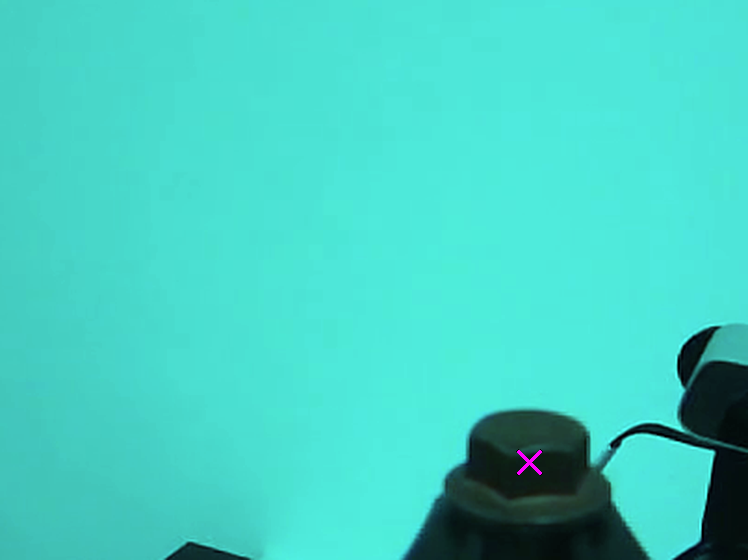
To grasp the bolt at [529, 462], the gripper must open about 14 mm.
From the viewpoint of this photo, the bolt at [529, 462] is 99 mm away.
